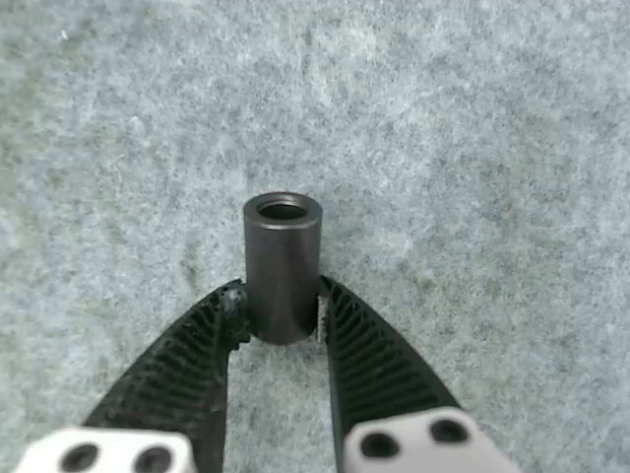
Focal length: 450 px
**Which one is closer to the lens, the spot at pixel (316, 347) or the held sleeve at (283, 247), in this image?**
held sleeve at (283, 247)

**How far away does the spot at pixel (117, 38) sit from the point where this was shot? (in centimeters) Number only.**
12.0

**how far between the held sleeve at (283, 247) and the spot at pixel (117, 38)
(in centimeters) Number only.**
7.3

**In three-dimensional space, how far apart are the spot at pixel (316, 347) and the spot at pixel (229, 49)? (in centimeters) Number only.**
9.1

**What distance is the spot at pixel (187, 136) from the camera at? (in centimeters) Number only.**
12.6

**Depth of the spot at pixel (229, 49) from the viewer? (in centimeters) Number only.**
12.6

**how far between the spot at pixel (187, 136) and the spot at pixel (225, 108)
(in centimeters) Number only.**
1.3

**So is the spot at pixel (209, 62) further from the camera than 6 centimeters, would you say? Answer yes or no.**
yes

